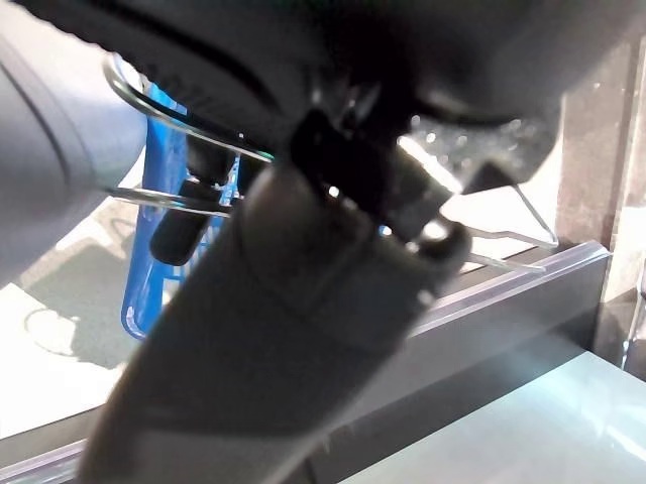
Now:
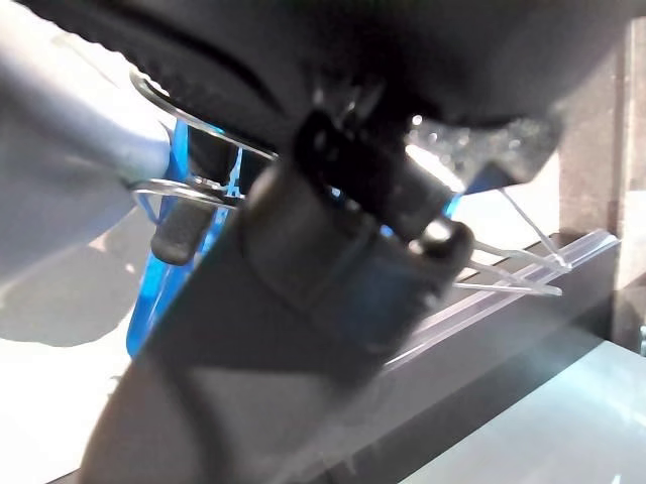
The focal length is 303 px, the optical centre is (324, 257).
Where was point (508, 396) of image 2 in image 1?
[485, 395]
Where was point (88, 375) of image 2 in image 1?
[73, 332]
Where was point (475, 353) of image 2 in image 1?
[457, 349]
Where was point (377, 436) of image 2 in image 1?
[352, 419]
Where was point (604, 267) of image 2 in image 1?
[592, 278]
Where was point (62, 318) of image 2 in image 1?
[52, 272]
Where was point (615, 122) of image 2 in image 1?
[619, 135]
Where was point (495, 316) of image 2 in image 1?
[479, 314]
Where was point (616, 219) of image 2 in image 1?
[610, 232]
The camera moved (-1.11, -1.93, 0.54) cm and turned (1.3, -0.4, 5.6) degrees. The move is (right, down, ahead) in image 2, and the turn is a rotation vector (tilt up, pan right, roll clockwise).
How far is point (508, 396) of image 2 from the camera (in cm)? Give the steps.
In image 1: (485, 395)
Lens distortion: small
Without the rotation = (485, 395) rotated by (-1.3, 0.4, -5.6) degrees = (503, 387)
Shift in y = 387 - 396 = -9 px, too small to triangulate
Depth ≈ 71.9 cm
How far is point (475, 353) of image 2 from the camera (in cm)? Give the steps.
In image 1: (457, 349)
Lens distortion: small
Without the rotation = (457, 349) rotated by (-1.3, 0.4, -5.6) degrees = (469, 343)
Shift in y = 343 - 353 = -10 px
Pixels from centre = 343 - 257 = 86 px
Depth = (focal length × move down - pixels from centre × move ahead) / shift = (303 × (-1.93) - 86 × 0.54) / (-10) = (-584.79 - 46.44) / (-10) = -631.23 / (-10) = 63.1 cm
